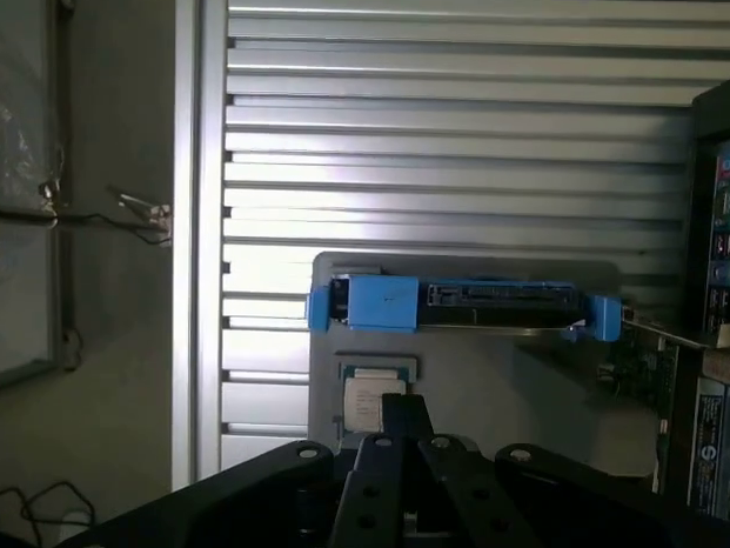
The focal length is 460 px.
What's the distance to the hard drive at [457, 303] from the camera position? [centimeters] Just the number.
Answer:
17.8
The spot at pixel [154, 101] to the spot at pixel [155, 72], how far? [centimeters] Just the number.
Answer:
7.0
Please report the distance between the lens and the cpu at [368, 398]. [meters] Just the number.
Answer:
0.316
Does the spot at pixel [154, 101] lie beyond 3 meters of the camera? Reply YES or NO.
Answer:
NO
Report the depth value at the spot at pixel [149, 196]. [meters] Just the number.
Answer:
1.118
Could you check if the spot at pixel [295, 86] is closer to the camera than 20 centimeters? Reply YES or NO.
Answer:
NO
